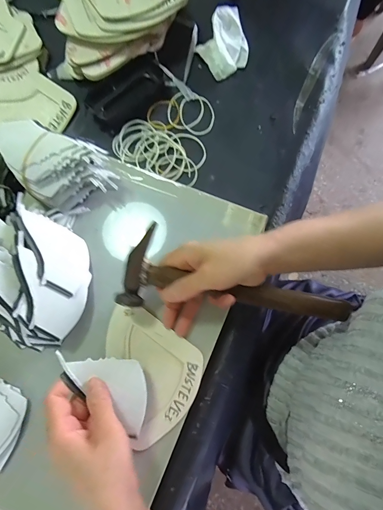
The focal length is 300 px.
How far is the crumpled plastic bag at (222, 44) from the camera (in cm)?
41.8
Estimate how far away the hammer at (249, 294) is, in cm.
31.3
